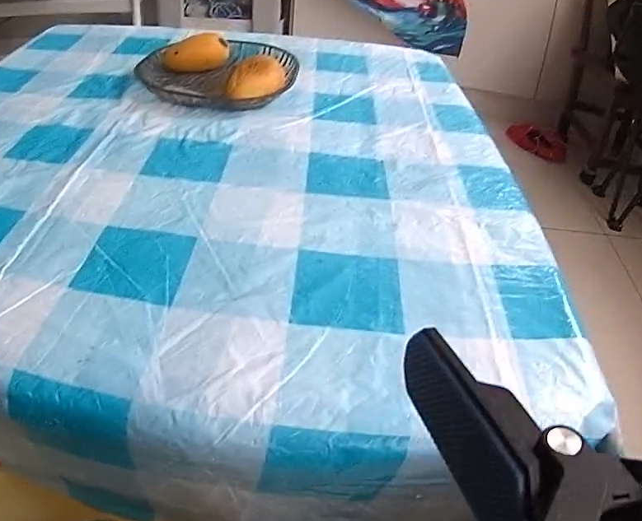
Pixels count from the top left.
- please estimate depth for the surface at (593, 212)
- Roughly 1179 millimetres from the viewpoint.
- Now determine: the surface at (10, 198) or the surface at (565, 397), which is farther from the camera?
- The surface at (10, 198) is the more distant one.
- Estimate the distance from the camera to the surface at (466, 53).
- The depth is 1367 millimetres.
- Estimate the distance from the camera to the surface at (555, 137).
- About 1413 millimetres from the camera.
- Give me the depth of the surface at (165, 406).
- It's 187 millimetres away.
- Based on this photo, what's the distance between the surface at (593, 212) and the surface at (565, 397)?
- Around 1152 millimetres.
